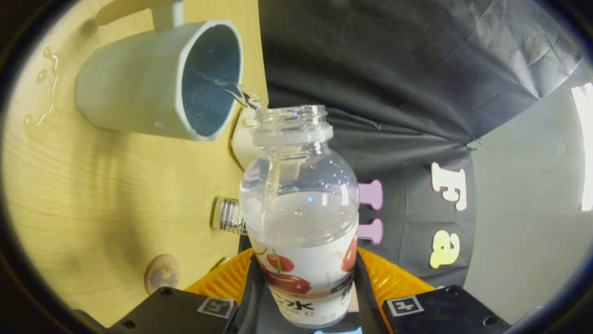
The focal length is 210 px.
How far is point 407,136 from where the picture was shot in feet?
3.60

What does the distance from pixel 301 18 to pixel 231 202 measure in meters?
0.77

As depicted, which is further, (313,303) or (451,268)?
(451,268)

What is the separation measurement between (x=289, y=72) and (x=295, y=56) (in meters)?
0.10

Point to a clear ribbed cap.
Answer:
(228, 215)

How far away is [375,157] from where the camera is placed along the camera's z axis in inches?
39.63

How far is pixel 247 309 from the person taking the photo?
0.235 ft

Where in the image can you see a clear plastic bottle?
(301, 211)

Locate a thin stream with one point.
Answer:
(237, 92)

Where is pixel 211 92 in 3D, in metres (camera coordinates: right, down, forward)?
(-0.073, -0.072, 0.157)

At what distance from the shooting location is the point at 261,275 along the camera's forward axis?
4.68 inches

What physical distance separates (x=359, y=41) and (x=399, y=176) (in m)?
0.77

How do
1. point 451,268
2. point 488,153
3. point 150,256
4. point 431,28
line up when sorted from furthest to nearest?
point 488,153 > point 451,268 > point 431,28 > point 150,256

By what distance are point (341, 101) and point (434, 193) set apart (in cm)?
76.8

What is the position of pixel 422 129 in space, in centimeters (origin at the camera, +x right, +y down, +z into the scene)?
(76.0, -26.7, 108.0)

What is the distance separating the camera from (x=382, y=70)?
785 mm

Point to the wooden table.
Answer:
[109,199]

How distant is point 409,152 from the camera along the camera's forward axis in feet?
3.43

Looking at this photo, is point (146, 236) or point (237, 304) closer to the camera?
point (237, 304)

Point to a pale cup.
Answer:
(154, 87)

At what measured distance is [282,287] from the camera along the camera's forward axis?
0.10 m

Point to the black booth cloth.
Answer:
[396,44]

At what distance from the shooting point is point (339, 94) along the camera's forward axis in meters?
0.97
